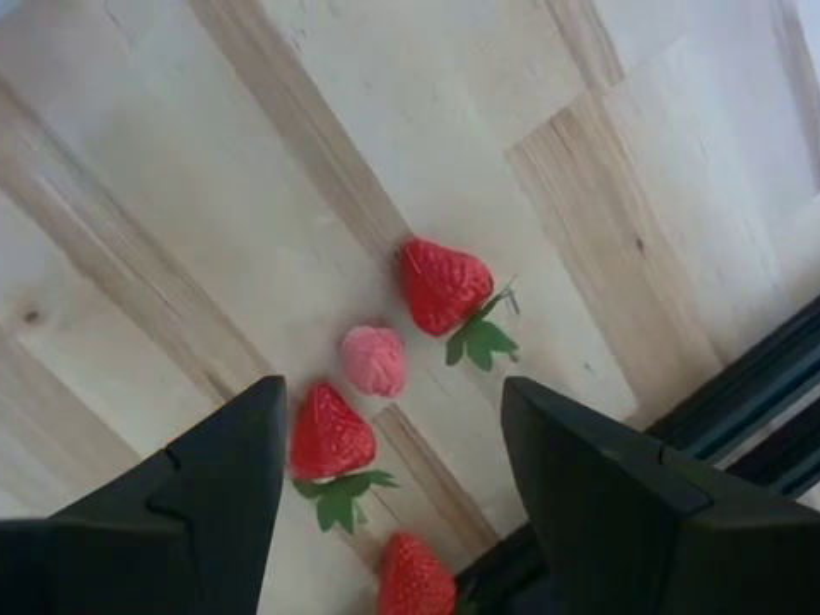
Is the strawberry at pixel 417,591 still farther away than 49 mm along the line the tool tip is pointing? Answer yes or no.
Yes
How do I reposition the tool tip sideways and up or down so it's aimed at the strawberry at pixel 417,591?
14 mm right, then 134 mm down
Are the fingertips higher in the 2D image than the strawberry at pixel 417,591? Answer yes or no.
Yes
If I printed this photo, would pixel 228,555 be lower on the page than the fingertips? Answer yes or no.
Yes
